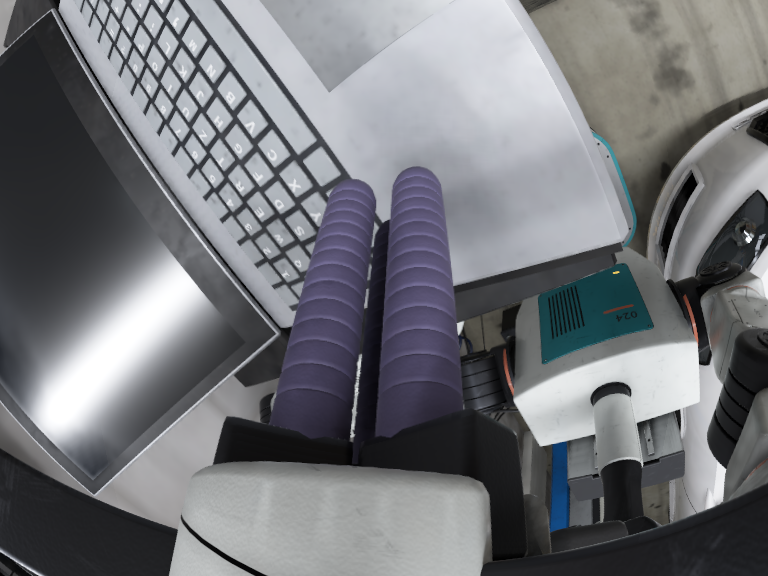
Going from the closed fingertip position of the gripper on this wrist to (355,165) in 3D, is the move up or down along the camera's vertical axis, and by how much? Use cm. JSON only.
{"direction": "up", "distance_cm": 2.8}

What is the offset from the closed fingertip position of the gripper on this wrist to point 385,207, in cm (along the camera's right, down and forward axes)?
(-0.1, -0.8, 5.0)

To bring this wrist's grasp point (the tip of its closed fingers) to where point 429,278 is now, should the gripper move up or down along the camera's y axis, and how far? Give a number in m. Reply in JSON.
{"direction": "down", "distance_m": 0.031}

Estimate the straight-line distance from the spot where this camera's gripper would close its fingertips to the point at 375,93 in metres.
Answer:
0.05

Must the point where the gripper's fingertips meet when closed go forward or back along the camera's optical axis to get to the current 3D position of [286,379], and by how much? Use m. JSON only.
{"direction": "back", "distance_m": 0.064}

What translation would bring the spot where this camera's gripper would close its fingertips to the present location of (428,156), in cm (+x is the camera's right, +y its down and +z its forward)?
(1.8, -2.5, 2.1)

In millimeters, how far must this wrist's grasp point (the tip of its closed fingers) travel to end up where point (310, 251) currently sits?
108

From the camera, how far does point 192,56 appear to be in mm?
173

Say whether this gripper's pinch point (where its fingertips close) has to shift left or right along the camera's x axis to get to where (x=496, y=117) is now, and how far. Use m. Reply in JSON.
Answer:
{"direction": "right", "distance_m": 0.042}

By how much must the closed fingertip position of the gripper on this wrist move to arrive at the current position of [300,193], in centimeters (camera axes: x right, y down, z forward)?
(-4.9, -2.0, 6.7)

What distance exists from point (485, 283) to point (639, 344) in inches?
15.75

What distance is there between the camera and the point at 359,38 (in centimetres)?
13.3

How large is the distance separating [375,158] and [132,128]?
0.746ft

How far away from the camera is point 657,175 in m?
1.21

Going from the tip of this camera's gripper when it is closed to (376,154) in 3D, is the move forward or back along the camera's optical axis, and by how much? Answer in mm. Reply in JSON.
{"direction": "forward", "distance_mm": 32}

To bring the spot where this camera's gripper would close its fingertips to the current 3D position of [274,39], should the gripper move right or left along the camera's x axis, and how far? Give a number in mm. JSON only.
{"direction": "left", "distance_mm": 55}

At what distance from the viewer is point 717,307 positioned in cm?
35.4

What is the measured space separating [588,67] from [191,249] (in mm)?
1449

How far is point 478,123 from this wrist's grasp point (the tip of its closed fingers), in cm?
4.9

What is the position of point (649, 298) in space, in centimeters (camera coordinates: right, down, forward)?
(43.3, 1.7, 50.7)
